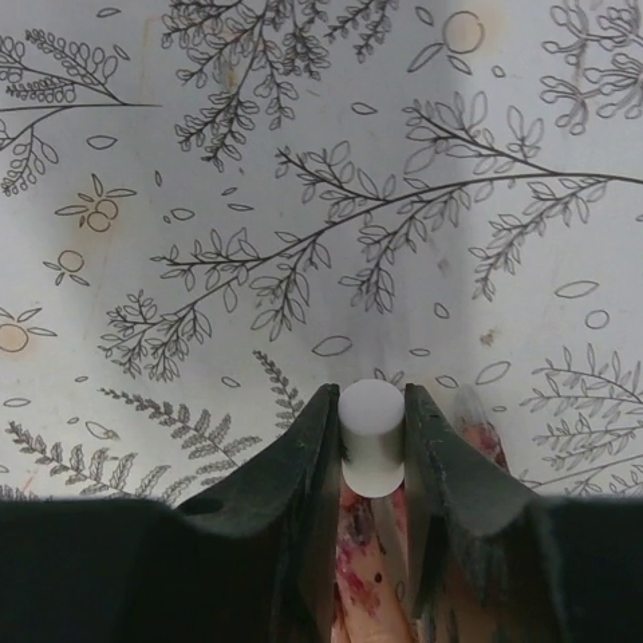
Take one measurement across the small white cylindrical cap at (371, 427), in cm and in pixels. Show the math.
Physical span ≈ 2.9 cm
Endpoints: (371, 379), (371, 497)
Span in pixels = 497 - 379 = 118 px
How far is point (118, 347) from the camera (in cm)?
15.1
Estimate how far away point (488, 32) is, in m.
0.130
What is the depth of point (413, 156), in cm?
13.9
